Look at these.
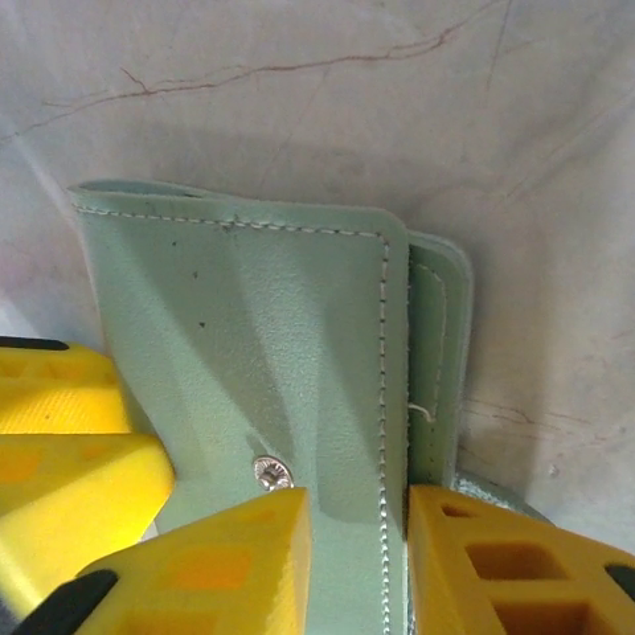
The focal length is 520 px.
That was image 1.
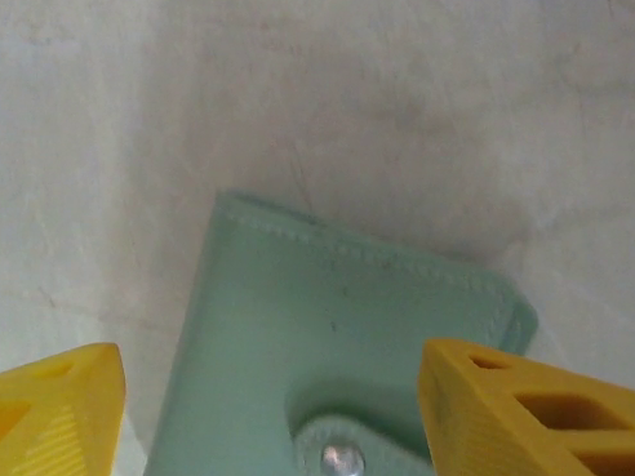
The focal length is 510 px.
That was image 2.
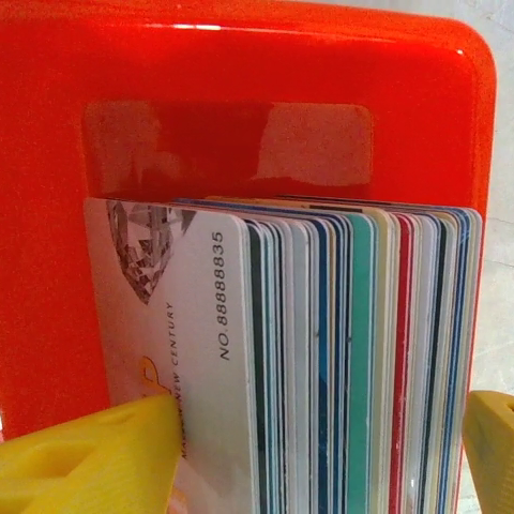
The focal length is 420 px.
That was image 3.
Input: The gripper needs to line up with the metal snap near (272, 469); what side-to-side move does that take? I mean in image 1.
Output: 1.6cm left.
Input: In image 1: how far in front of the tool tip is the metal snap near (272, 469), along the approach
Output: 0.9cm.
